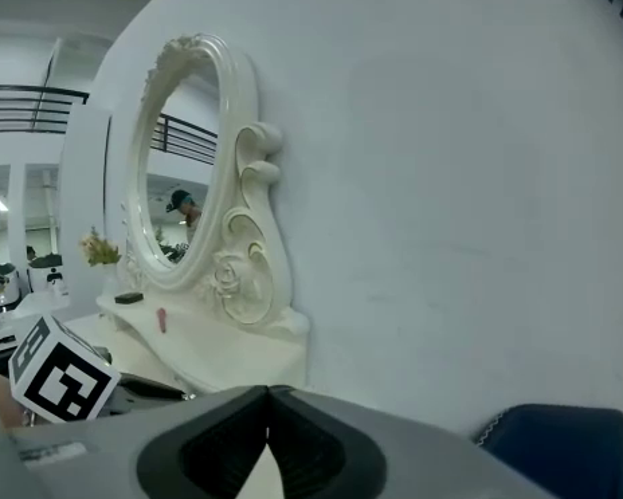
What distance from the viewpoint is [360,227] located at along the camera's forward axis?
268mm

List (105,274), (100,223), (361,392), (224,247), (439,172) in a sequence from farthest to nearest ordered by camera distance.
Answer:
(100,223)
(105,274)
(224,247)
(361,392)
(439,172)

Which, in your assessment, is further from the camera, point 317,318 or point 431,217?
point 317,318

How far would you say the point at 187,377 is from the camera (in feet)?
0.560

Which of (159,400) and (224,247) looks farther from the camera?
(224,247)

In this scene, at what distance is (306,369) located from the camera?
0.296m

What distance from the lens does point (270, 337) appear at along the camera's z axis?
0.288 m

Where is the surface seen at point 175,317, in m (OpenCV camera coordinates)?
(-0.288, 0.140, 0.351)

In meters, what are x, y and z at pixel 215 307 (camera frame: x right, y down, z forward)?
(-0.179, 0.108, 0.341)

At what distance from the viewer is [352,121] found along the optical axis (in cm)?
26.6

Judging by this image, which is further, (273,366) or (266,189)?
(266,189)

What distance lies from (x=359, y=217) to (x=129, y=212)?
0.690 meters

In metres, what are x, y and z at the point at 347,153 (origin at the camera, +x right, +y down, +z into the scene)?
(0.050, -0.130, 0.272)

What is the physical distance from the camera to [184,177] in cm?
44.4

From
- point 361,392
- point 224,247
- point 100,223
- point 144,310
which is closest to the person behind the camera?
point 361,392

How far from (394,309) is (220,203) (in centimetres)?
29.9

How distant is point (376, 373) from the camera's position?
0.252 m

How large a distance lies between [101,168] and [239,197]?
123.2 centimetres

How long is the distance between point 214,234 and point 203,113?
0.325 meters

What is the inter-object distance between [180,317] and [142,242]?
324 mm

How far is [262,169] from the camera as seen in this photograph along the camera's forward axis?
287 millimetres

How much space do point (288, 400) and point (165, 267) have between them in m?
0.520

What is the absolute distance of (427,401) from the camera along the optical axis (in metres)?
0.219
